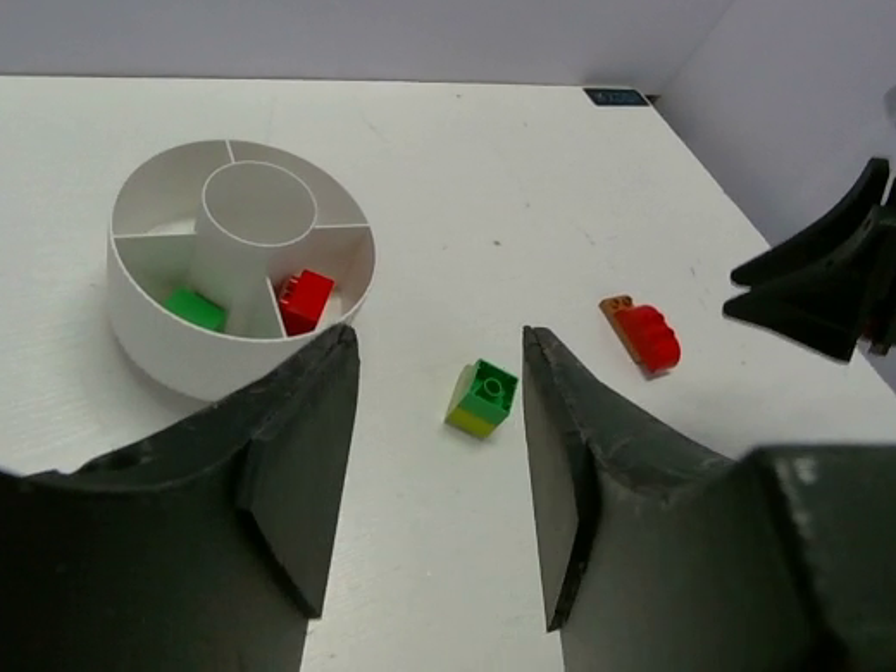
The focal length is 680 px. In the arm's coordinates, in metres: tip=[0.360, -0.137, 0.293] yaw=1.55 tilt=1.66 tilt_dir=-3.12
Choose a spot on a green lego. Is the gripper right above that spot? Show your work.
Green lego: pixel (212, 314)
Where the gripper would land: (227, 661)
Error right in the image ≈ -0.058 m
Error up in the image ≈ 0.153 m
Image right, in the arm's axes = (cos(yaw), sin(yaw)) = (cos(1.55), sin(1.55)) = (0.021, 1.000)
Image up, in the arm's axes = (-sin(yaw), cos(yaw)) = (-1.000, 0.021)
Move = error right × image right + error up × image up = -0.058 × (0.021, 1.000) + 0.153 × (-1.000, 0.021) = (-0.154, -0.055) m
Goal = tip + move = (0.360, -0.137) + (-0.154, -0.055) = (0.206, -0.192) m
Length of the move = √((-0.154)² + (-0.055)²) = 0.164 m
Lined up (within 0.02 m)? 0.164 ≥ 0.02, so no
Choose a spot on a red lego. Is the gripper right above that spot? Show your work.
Red lego: pixel (300, 293)
Where the gripper would land: (227, 661)
Error right in the image ≈ -0.015 m (as if seen from straight overhead; perspective puts the point's pixel right of the landing spot)
Error up in the image ≈ 0.160 m
Image right, in the arm's axes = (cos(yaw), sin(yaw)) = (cos(1.55), sin(1.55)) = (0.021, 1.000)
Image up, in the arm's axes = (-sin(yaw), cos(yaw)) = (-1.000, 0.021)
Move = error right × image right + error up × image up = -0.015 × (0.021, 1.000) + 0.160 × (-1.000, 0.021) = (-0.160, -0.012) m
Goal = tip + move = (0.360, -0.137) + (-0.160, -0.012) = (0.200, -0.149) m
Length of the move = √((-0.160)² + (-0.012)²) = 0.160 m
Lined up (within 0.02 m)? 0.160 ≥ 0.02, so no
